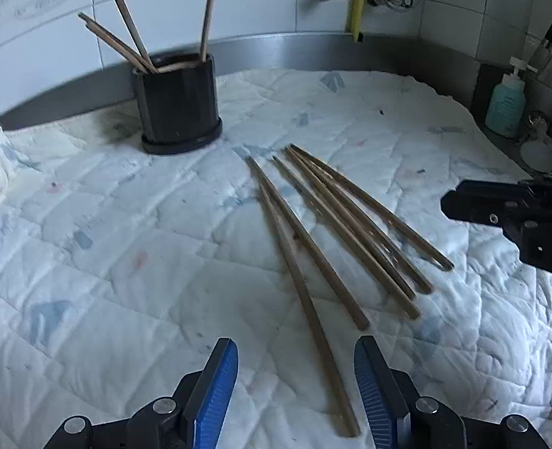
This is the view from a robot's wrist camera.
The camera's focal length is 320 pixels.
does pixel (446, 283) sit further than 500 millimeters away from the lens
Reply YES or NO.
NO
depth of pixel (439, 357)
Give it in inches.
6.9 inches
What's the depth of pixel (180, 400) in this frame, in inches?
2.9 inches
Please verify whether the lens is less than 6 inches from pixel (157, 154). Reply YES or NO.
NO
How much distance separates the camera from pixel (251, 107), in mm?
479 millimeters
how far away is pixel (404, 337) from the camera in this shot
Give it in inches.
7.4 inches
